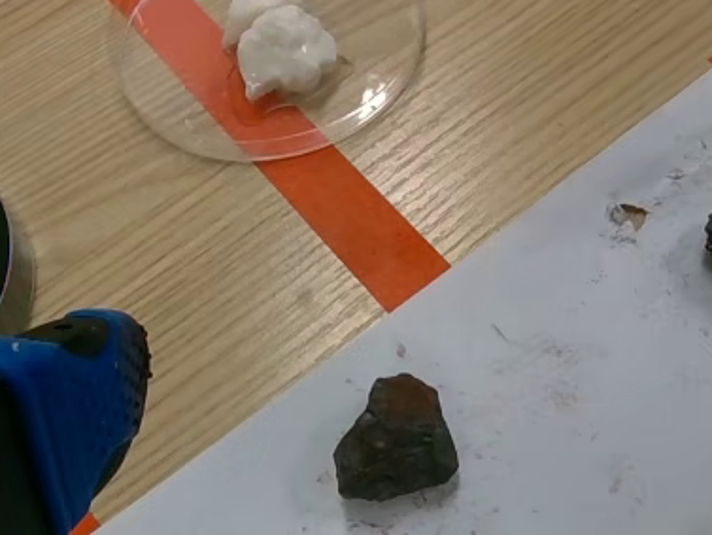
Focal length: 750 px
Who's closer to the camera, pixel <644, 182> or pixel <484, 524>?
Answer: pixel <484, 524>
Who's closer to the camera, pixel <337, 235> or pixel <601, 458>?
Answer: pixel <601, 458>
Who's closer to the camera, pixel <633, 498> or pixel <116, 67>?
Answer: pixel <633, 498>
